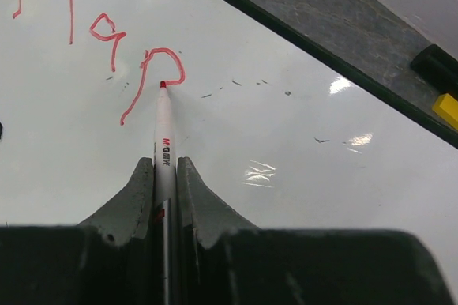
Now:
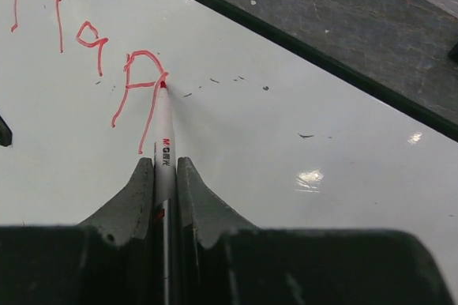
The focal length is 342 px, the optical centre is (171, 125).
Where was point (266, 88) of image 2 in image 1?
[288, 93]
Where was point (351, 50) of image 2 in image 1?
hidden
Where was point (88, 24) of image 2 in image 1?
[104, 17]
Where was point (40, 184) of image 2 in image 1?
[31, 182]
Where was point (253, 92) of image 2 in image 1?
[275, 97]
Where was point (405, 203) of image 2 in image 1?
[407, 205]
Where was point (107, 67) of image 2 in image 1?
[122, 63]
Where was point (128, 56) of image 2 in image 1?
[146, 53]
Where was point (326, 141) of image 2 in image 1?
[341, 146]
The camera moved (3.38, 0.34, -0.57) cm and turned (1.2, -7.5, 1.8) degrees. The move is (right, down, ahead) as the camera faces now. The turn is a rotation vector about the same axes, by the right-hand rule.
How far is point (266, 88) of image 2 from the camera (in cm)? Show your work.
Same point in image 1: (288, 93)
Lens distortion: small
Corrected for the turn = (288, 93) rotated by (-1.2, 7.5, -1.8) degrees = (339, 94)
Disparity in x = 339 - 266 = 73 px
Pixels from centre = 339 - 171 = 168 px
Depth = (focal length × move right - pixels from centre × move ahead) / disparity = (342 × 3.38 - 168 × (-0.57)) / 73 = (1155.96 - (-95.76)) / 73 = 1251.72 / 73 = 17.1 cm
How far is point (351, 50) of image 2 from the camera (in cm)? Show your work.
Same point in image 1: hidden, so can't triangulate
Depth ≈ 41.5 cm
